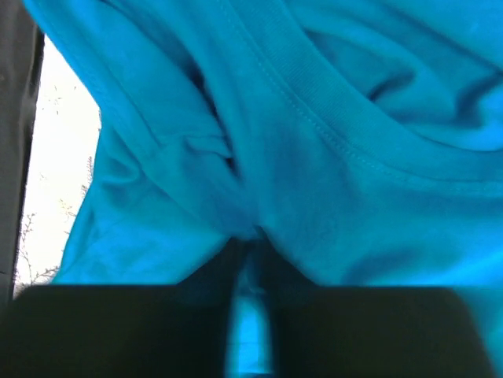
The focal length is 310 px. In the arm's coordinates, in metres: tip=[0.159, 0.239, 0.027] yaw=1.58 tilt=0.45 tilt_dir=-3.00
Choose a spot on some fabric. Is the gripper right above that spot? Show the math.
Fabric: at (334, 126)
Spot straight below the gripper: (248, 232)
Gap right in the image: about 0.034 m
Gap up in the image: about 0.052 m
Image right, in the arm's axes = (cos(yaw), sin(yaw)) = (cos(1.58), sin(1.58)) = (-0.009, 1.000)
Image up, in the arm's axes = (-sin(yaw), cos(yaw)) = (-1.000, -0.009)
Move = gap right * image right + gap up * image up = 0.034 * (-0.009, 1.000) + 0.052 * (-1.000, -0.009) = (-0.052, 0.034) m
Target = tip + move = (0.159, 0.239) + (-0.052, 0.034) = (0.107, 0.273) m
Distance to move = sqrt((-0.052)^2 + 0.034^2) = 0.062 m
Lined up (within 0.02 m)? 0.062 >= 0.02, so no
